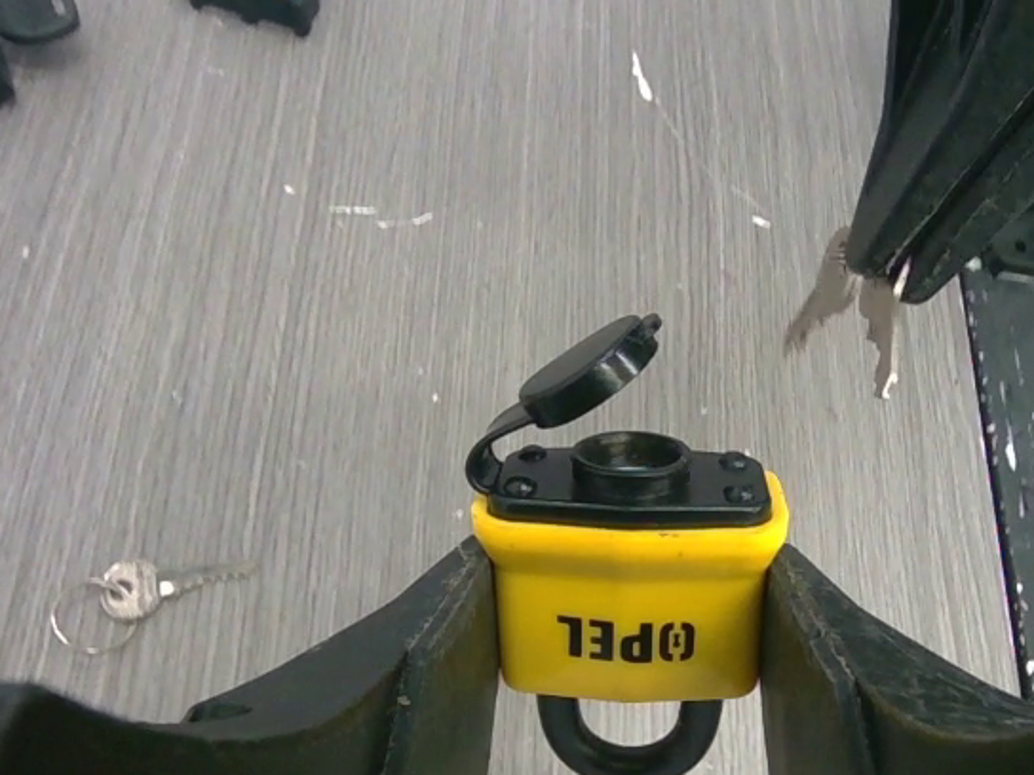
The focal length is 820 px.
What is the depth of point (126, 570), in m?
0.256
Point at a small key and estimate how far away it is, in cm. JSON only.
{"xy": [139, 589], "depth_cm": 25.5}
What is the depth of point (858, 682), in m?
0.083
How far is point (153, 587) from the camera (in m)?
0.256
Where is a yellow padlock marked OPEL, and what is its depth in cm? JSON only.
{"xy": [626, 523], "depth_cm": 12.4}
